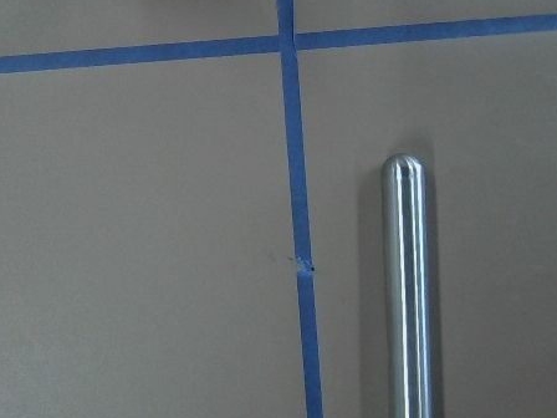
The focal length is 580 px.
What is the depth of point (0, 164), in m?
0.348
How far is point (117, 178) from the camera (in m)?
0.348
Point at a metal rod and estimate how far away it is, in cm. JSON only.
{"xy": [404, 174], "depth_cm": 33.2}
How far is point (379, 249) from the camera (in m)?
0.351
